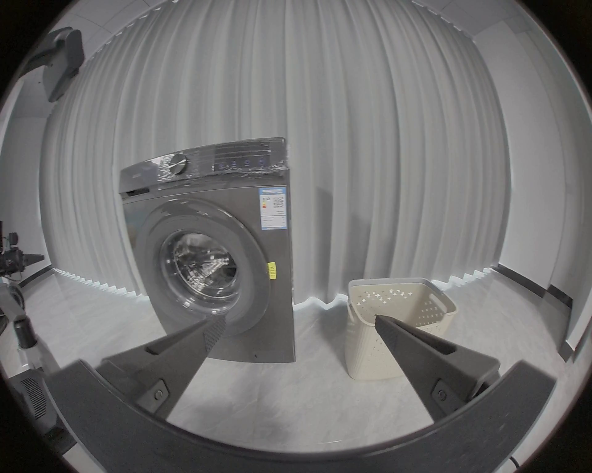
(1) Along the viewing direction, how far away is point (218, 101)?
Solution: About 66.1 centimetres from the camera.
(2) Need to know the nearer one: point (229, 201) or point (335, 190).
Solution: The nearer one is point (229, 201).
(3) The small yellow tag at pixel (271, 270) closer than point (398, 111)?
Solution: yep
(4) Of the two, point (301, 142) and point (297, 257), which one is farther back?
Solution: Point (297, 257) is further.
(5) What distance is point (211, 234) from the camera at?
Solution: Looks like 42.1 centimetres.
